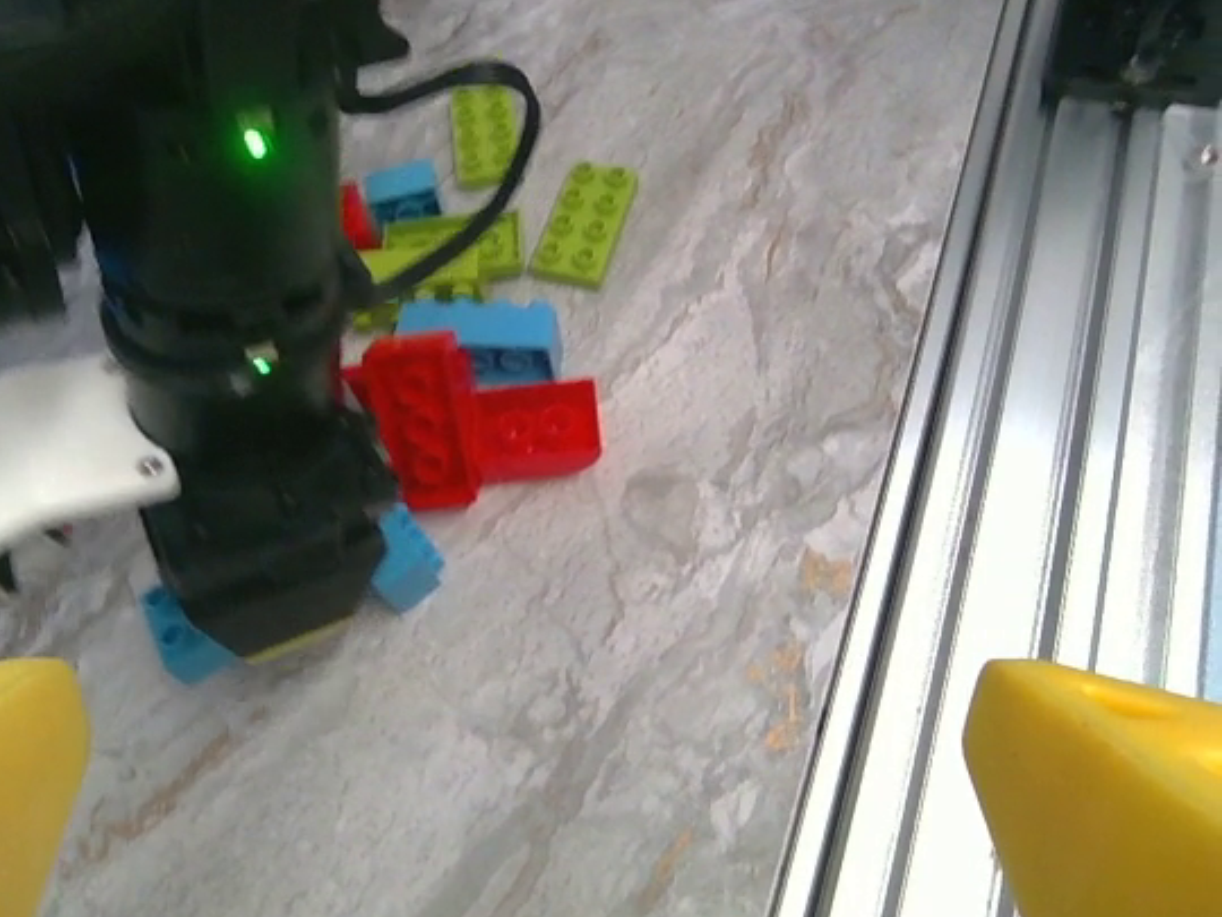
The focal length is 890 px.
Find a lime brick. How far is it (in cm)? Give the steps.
Location: (591, 211)
Opposite edges: (553, 212), (619, 236)
Size in the image = sqrt((619 - 553)^2 + (236 - 212)^2) = 70 px
True size ≈ 3.2 cm
Distance = focal length * true size / size in the image = 890 * 3.2 / 70 = 40.7 cm
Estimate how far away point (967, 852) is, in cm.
26.4
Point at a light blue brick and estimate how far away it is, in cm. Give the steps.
Location: (193, 657)
Opposite edges: (143, 609), (213, 674)
Size in the image = sqrt((213 - 143)^2 + (674 - 609)^2) = 96 px
True size ≈ 3.4 cm
Distance = focal length * true size / size in the image = 890 * 3.4 / 96 = 31.5 cm
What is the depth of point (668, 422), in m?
0.353
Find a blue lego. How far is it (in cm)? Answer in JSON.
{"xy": [510, 343], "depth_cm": 34.6}
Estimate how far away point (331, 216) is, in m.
0.204
